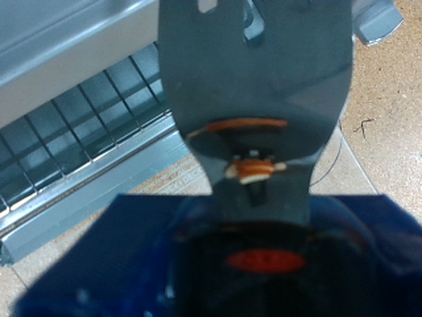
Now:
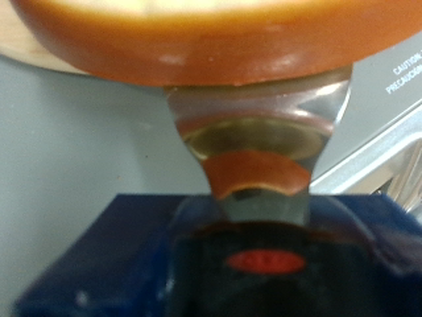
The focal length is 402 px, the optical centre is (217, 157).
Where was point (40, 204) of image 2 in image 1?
out of view
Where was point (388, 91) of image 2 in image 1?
out of view
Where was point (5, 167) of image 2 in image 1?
out of view
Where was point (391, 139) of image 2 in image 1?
out of view
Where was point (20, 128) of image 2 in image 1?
out of view
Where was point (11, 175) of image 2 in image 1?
out of view
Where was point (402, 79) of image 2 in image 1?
out of view
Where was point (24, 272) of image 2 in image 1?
out of view
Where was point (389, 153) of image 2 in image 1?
out of view
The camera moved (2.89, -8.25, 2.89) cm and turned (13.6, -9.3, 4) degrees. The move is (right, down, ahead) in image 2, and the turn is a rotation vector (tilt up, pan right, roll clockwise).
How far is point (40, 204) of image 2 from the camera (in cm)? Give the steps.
Match in image 1: out of view, so can't triangulate
Depth: about 14.0 cm
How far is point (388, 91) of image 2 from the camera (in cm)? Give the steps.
Match in image 1: out of view, so can't triangulate
Depth: about 14.4 cm
